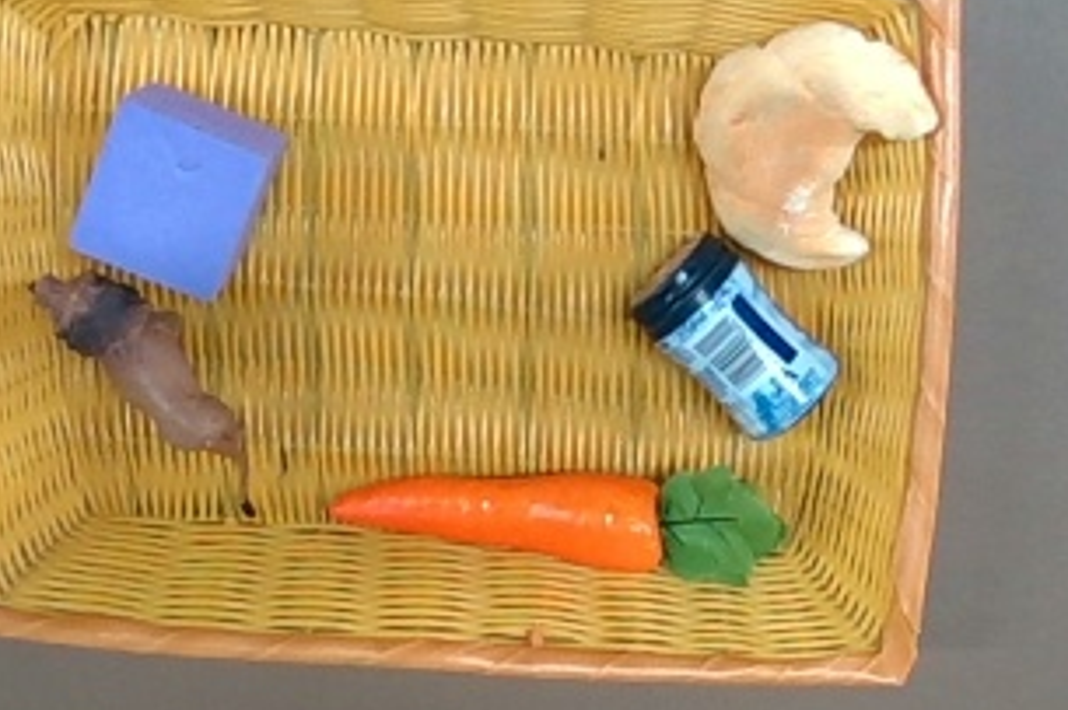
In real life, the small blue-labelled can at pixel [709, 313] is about 3.2 inches long.
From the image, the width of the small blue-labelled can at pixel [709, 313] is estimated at 1.6 inches.
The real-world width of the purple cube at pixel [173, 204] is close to 2.4 inches.
